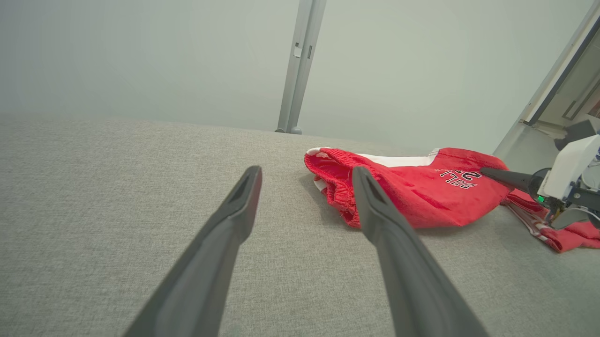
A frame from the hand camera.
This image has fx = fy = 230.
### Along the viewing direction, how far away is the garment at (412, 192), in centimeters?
28.9

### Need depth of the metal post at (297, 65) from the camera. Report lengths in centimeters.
67.6

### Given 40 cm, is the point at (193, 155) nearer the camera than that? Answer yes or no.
yes

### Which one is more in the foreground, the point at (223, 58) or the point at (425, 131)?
point at (223, 58)

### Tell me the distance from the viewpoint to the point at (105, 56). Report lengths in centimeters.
56.0

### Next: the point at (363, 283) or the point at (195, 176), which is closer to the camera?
point at (363, 283)

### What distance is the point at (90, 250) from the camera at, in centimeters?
17.7

